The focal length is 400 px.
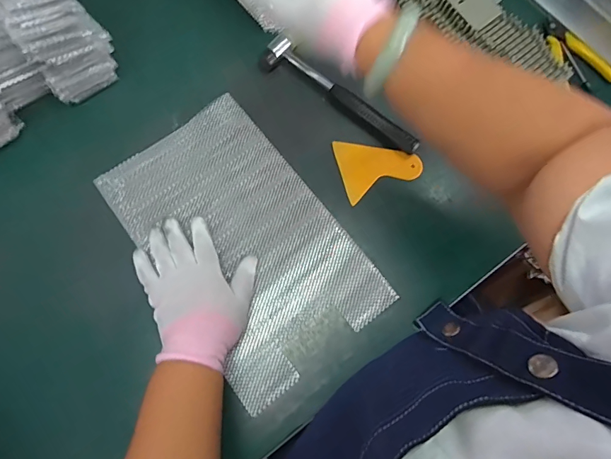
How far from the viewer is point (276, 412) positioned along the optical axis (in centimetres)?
41.3

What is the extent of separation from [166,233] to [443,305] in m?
0.305

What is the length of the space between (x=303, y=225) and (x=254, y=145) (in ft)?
0.392

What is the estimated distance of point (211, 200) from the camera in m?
0.480

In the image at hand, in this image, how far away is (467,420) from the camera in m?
0.222

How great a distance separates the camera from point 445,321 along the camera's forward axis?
308mm

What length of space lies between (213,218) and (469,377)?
0.327 m

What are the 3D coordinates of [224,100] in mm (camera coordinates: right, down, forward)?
(-104, -164, 512)

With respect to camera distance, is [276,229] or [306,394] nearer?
[306,394]

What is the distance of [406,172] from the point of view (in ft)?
1.615

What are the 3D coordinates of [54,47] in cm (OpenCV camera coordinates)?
(-26.7, -19.3, 42.6)

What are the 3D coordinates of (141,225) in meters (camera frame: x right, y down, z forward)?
(-0.193, -0.005, 0.468)

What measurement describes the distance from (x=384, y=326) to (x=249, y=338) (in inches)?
5.89

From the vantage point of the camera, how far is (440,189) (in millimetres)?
488

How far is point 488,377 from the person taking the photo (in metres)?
0.239

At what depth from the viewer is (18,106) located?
50.3 cm

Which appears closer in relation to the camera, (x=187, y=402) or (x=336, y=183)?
(x=187, y=402)

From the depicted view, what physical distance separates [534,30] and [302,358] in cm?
48.7

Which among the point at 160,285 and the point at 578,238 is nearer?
the point at 578,238

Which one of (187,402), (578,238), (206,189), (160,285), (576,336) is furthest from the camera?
(206,189)

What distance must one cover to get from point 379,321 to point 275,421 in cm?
15.1

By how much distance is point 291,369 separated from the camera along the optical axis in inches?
16.81

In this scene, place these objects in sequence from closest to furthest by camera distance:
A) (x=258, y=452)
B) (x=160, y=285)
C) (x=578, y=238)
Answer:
1. (x=578, y=238)
2. (x=258, y=452)
3. (x=160, y=285)
